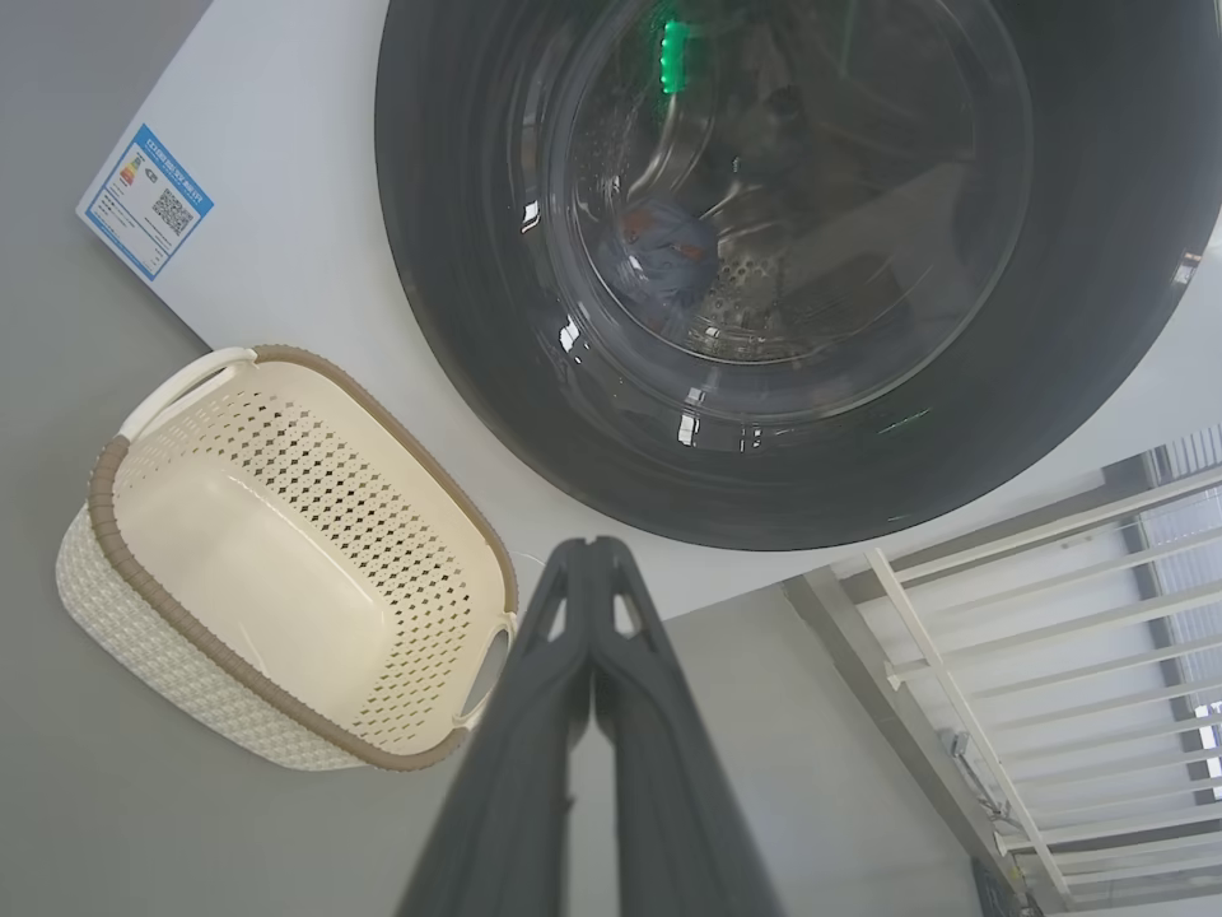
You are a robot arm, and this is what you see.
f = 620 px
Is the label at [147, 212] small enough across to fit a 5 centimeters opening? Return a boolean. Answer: False
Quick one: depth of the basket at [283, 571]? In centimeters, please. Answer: Roughly 51.2 centimeters.
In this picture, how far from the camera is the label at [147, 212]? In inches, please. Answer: Roughly 18.1 inches.
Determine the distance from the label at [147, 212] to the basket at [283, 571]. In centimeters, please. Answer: Roughly 29.9 centimeters.
